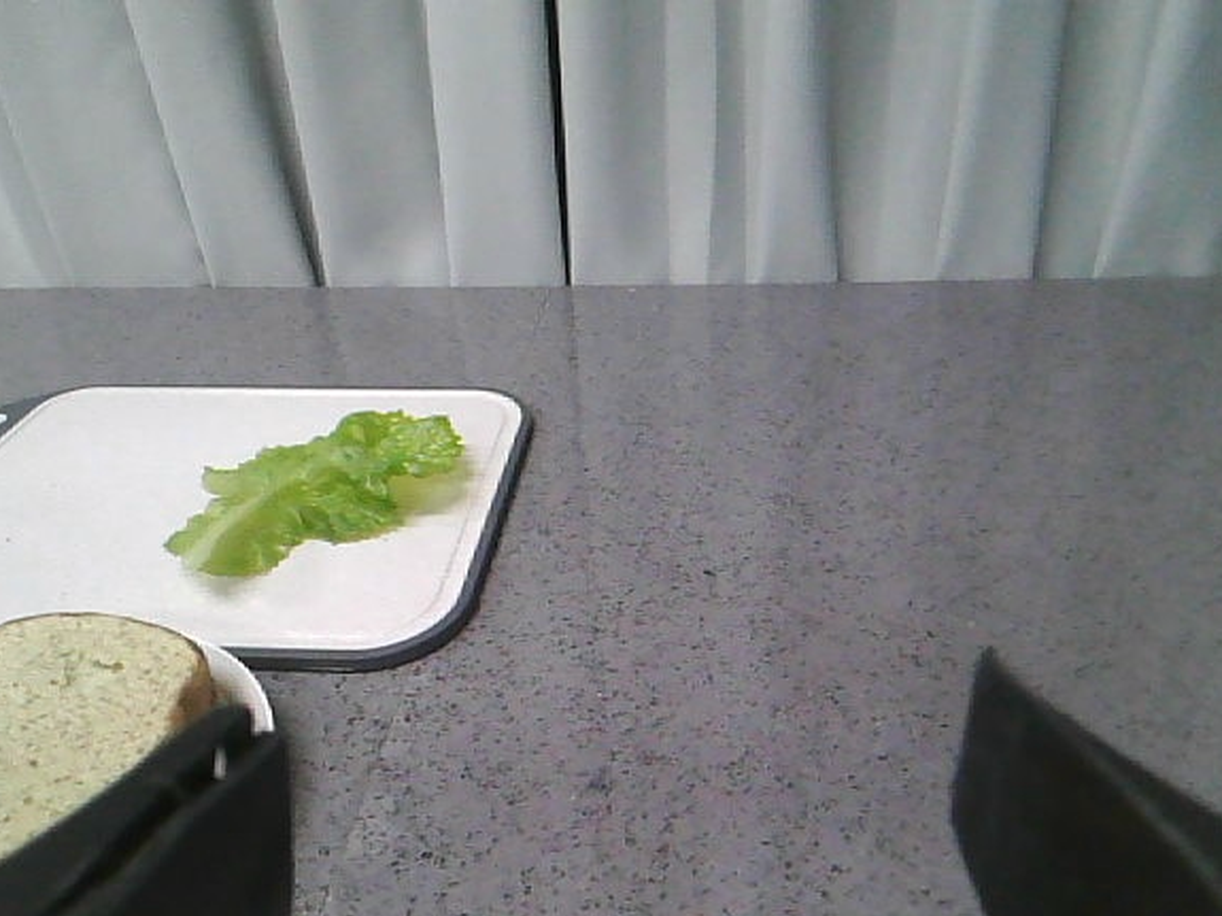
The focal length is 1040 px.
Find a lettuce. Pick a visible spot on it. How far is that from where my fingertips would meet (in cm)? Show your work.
Where the fingertips would meet: at (622, 772), depth ~ 11.7 cm
Lettuce: at (315, 489), depth ~ 52.2 cm
Forward = object depth - fingertip depth = 52.2 - 11.7 = 40.5 cm
Right of the fingertips ~ -14.2 cm
Down from the fingertips ~ -3.0 cm
Distance = sqrt(forward**2 + right**2 + down**2) = sqrt(40.5**2 + (-14.2)**2 + (-3.0)**2) = 43.0 cm
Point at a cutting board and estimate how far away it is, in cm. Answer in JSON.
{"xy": [49, 513], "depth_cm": 54.3}
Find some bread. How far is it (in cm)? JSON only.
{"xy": [39, 713], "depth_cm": 33.5}
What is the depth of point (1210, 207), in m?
0.72
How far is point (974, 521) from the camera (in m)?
0.51
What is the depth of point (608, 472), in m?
0.56
